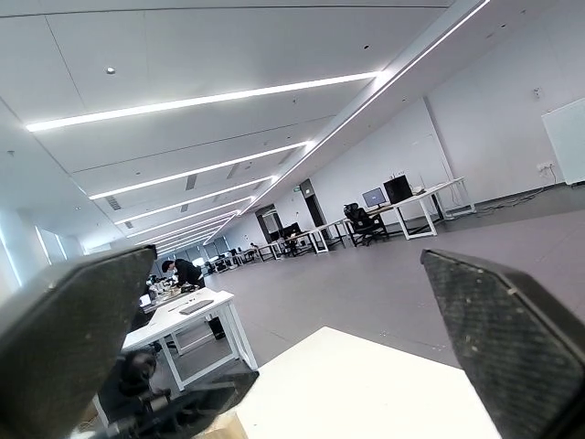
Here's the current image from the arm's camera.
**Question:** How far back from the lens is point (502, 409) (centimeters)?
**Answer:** 6.1 centimeters.

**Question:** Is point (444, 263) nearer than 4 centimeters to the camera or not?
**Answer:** No.

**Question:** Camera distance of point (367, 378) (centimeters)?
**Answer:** 56.1 centimeters.

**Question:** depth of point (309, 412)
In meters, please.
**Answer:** 0.529 meters.

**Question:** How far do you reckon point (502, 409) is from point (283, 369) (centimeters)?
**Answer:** 73.9 centimeters.

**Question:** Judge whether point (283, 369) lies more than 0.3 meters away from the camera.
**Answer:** Yes.

